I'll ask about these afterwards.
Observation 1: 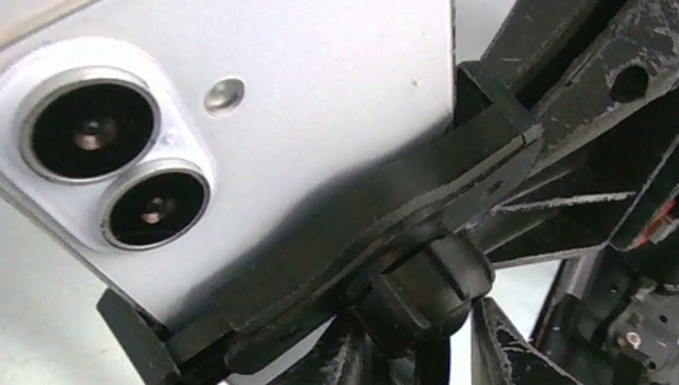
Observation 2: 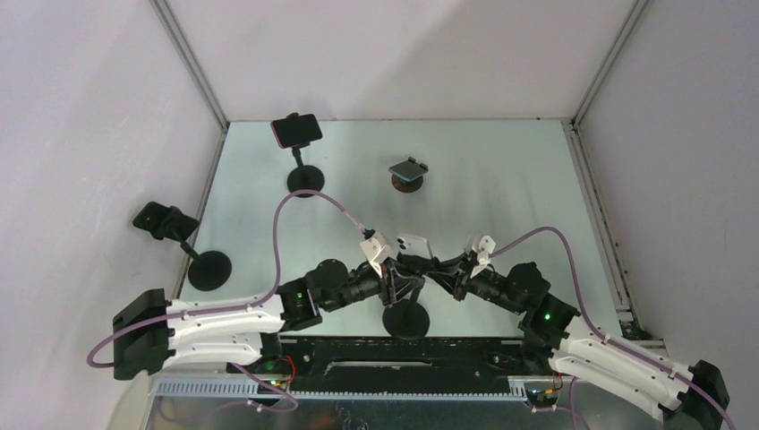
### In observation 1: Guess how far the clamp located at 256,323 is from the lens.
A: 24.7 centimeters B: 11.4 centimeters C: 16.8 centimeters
B: 11.4 centimeters

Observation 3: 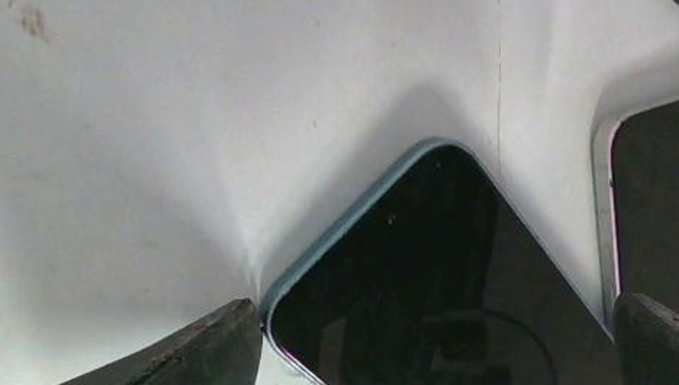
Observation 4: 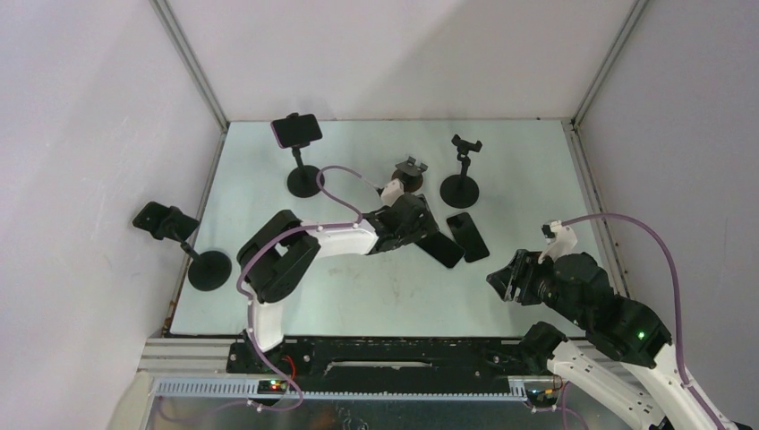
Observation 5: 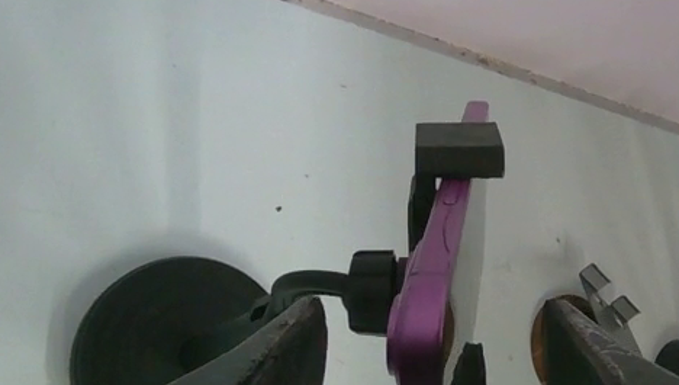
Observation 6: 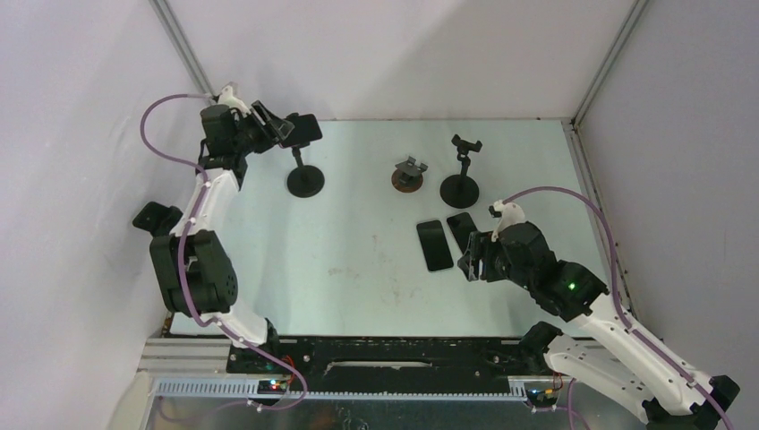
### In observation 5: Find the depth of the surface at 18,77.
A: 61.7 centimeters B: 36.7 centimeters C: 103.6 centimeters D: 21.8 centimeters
B: 36.7 centimeters

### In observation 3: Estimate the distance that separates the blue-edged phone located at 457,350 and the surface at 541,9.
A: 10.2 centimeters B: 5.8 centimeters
A: 10.2 centimeters

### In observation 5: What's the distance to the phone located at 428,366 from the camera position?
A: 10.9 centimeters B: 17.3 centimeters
A: 10.9 centimeters

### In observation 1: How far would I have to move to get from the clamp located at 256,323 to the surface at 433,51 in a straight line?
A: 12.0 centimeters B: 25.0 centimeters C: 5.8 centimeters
C: 5.8 centimeters

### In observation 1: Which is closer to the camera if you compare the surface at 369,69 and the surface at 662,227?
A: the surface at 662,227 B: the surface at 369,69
B: the surface at 369,69

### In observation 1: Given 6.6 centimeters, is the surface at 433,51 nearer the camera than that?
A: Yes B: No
B: No

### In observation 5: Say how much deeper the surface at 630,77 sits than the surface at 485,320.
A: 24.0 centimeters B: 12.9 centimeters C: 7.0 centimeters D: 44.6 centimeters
B: 12.9 centimeters

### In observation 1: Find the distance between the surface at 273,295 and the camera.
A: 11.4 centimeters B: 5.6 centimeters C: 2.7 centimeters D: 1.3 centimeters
A: 11.4 centimeters

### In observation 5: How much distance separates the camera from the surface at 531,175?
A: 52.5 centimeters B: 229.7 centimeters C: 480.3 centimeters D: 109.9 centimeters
A: 52.5 centimeters

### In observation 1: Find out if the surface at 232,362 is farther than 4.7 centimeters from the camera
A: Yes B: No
A: Yes

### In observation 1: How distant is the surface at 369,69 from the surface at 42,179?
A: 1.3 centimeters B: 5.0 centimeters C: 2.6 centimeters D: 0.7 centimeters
B: 5.0 centimeters

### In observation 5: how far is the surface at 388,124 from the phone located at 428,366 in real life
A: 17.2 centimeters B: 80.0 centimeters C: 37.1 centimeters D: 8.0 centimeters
C: 37.1 centimeters

